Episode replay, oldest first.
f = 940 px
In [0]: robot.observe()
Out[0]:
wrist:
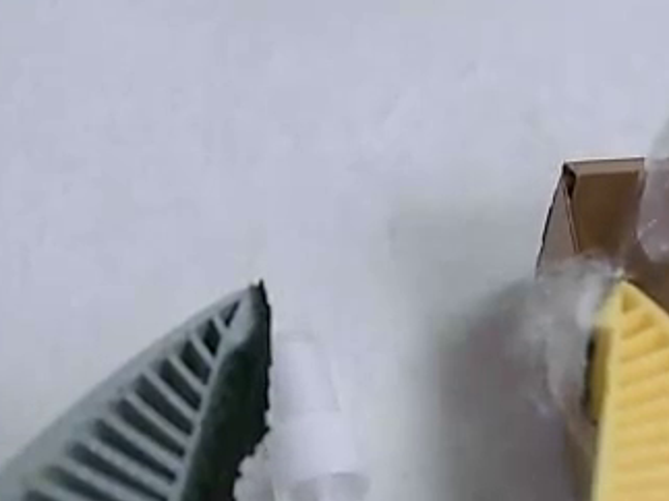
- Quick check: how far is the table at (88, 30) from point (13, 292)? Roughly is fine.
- 93 mm
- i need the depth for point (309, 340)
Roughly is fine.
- 244 mm
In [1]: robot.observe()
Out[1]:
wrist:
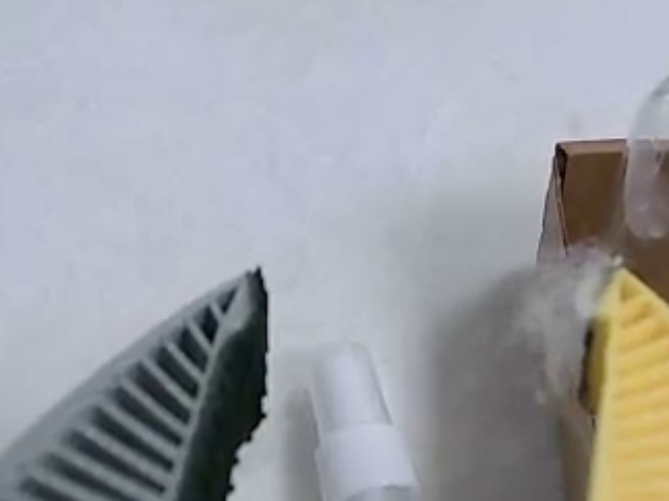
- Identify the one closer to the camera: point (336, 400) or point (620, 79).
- point (336, 400)
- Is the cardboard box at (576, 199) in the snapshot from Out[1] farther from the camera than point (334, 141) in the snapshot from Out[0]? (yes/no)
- no
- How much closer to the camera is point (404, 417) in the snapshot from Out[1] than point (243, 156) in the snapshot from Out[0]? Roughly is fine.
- 38 mm
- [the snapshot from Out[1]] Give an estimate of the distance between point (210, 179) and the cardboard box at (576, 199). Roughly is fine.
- 107 mm
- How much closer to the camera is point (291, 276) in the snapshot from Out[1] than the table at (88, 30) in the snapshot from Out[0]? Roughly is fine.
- 39 mm
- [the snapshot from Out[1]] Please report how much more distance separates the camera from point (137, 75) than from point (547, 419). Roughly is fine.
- 57 mm
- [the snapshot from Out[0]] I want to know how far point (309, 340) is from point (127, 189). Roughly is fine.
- 72 mm
